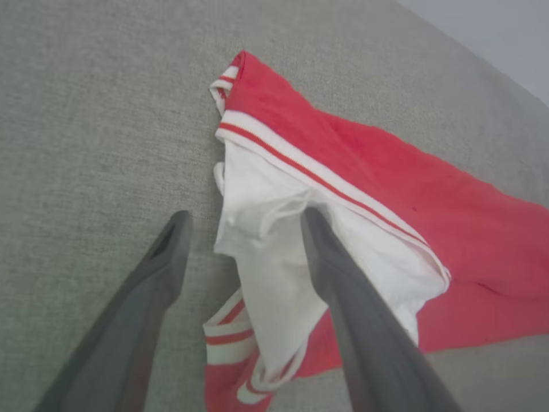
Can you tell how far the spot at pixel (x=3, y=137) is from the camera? Approximately 4.7 inches
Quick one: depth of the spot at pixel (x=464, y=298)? Approximately 9.1 inches
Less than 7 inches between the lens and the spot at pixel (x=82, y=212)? Yes
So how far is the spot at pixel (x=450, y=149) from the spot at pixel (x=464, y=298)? Approximately 5.3 inches
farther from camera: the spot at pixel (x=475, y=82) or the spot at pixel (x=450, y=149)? The spot at pixel (x=475, y=82)
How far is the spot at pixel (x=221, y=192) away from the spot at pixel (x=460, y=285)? Approximately 8.2 inches
